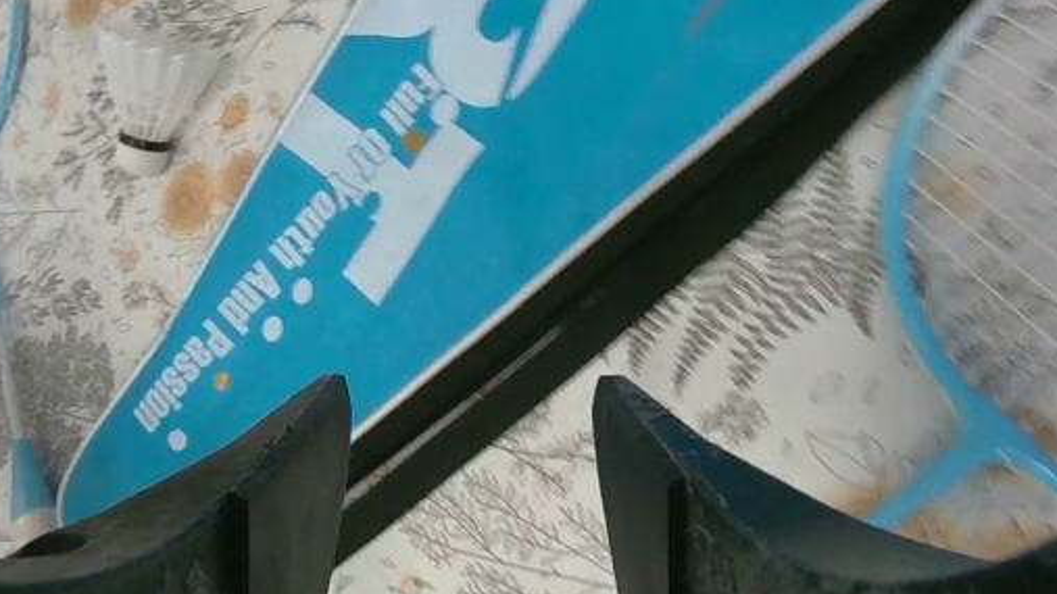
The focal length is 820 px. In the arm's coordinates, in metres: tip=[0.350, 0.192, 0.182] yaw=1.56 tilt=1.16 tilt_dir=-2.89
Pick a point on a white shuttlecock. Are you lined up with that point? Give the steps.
White shuttlecock: at (159, 76)
Going straight down, the gripper lands at: (714, 433)
Offset right in the image ≈ -0.249 m
Offset up in the image ≈ 0.183 m
Image right, in the arm's axes = (cos(yaw), sin(yaw)) = (cos(1.56), sin(1.56)) = (0.011, 1.000)
Image up, in the arm's axes = (-sin(yaw), cos(yaw)) = (-1.000, 0.011)
Move = offset right × image right + offset up × image up = -0.249 × (0.011, 1.000) + 0.183 × (-1.000, 0.011) = (-0.186, -0.247) m
New position = tip + move = (0.350, 0.192) + (-0.186, -0.247) = (0.164, -0.055) m
Distance to move = √((-0.186)² + (-0.247)²) = 0.309 m
Lined up (within 0.02 m)? 0.309 ≥ 0.02, so no
